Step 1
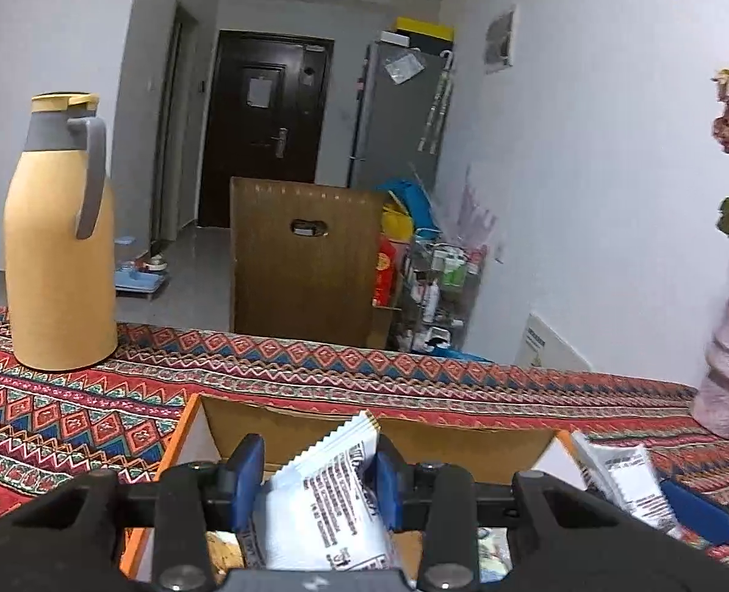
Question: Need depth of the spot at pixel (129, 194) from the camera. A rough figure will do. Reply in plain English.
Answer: 9 feet, roughly.

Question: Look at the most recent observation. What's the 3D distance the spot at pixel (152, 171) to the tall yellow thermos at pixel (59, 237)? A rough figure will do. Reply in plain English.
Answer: They're about 10 feet apart.

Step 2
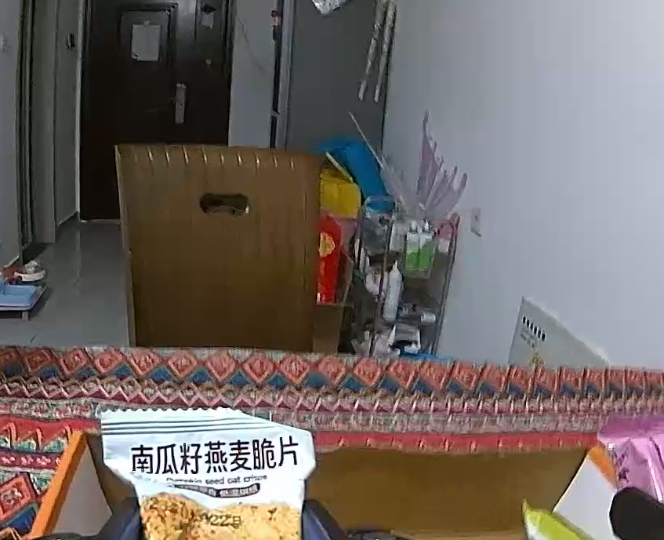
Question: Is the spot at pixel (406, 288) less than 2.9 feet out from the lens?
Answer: nope

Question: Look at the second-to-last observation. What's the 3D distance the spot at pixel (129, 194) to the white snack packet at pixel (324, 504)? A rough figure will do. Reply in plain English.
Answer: ~10 feet

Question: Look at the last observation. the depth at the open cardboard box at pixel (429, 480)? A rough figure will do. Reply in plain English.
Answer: Approximately 1 foot.

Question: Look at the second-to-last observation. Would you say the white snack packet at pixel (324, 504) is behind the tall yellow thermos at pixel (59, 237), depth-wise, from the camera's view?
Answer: nope

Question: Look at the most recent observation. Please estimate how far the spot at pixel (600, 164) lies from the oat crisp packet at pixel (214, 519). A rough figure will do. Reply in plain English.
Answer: Best guess: 4 feet.

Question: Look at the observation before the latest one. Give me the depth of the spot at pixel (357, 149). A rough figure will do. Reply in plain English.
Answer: Roughly 10 feet from the viewpoint.

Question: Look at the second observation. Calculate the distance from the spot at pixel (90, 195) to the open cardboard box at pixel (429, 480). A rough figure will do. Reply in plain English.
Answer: Approximately 15 feet.

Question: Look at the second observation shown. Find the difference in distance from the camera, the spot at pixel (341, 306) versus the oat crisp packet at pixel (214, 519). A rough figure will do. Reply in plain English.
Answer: Roughly 6 feet.

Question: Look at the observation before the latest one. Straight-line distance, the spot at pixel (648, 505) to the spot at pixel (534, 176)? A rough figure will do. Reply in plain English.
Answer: Best guess: 6 feet.

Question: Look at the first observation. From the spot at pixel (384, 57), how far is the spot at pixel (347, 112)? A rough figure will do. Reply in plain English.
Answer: 6 feet

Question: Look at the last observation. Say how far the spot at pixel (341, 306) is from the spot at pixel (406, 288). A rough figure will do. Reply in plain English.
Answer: ~1 foot

